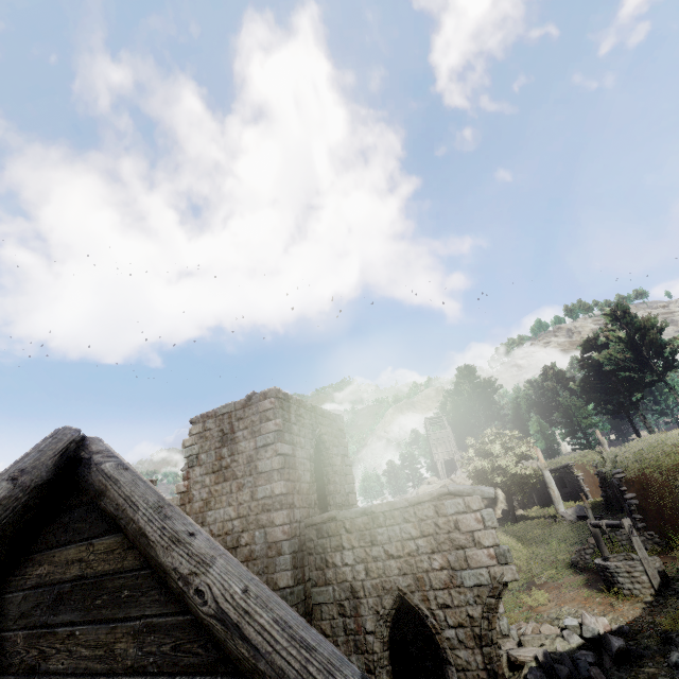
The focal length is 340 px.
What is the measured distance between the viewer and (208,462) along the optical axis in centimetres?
1280

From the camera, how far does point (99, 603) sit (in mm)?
3168

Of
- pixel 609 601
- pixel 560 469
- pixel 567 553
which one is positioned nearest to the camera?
pixel 609 601

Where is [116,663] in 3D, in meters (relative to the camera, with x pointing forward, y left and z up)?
(2.84, 1.87, -2.71)

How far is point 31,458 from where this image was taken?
340 cm

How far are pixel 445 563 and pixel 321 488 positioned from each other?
794 cm

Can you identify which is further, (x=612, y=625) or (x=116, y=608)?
(x=612, y=625)

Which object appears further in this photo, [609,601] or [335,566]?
[609,601]

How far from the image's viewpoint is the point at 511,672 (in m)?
9.79

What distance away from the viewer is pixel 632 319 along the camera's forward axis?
33.2 m

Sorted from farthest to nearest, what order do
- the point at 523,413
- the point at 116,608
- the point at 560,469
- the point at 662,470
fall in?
1. the point at 523,413
2. the point at 560,469
3. the point at 662,470
4. the point at 116,608

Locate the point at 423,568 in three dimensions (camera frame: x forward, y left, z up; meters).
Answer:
(9.51, -2.36, -6.40)

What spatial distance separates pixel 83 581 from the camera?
3375 millimetres

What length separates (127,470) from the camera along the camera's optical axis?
3.60m

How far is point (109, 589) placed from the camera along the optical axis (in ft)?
10.4

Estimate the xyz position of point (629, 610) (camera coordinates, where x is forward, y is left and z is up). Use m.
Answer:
(10.67, -9.12, -8.52)

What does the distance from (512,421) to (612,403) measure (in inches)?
863

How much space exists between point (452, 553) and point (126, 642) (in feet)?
28.8

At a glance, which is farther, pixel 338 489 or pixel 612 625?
pixel 338 489

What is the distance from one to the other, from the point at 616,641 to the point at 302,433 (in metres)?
10.8

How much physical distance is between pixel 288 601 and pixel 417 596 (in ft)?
11.9

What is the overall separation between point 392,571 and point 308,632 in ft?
30.1

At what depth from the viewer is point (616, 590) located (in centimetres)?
1166
